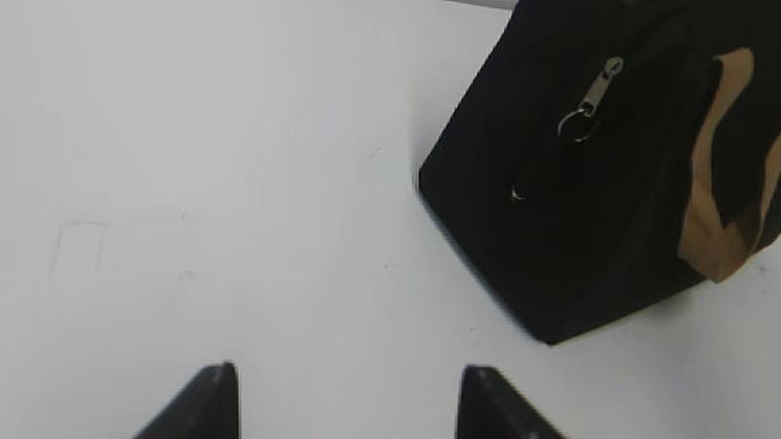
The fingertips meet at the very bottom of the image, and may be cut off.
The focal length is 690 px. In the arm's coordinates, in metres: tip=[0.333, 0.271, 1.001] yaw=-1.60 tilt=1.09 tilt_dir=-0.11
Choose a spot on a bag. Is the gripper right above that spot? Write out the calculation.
Bag: pixel (592, 193)
Where the gripper would land: below the image
Error right in the image ≈ 0.159 m
Error up in the image ≈ 0.215 m
Image right, in the arm's axes = (cos(yaw), sin(yaw)) = (cos(-1.60), sin(-1.60)) = (-0.029, -1.000)
Image up, in the arm's axes = (-sin(yaw), cos(yaw)) = (1.000, -0.029)
Move = error right * image right + error up * image up = 0.159 * (-0.029, -1.000) + 0.215 * (1.000, -0.029) = (0.210, -0.165) m
Target = tip + move = (0.333, 0.271) + (0.210, -0.165) = (0.543, 0.106) m
Length of the move = sqrt(0.210^2 + (-0.165)^2) = 0.267 m
Lined up (within 0.02 m)? 0.267 >= 0.02, so no
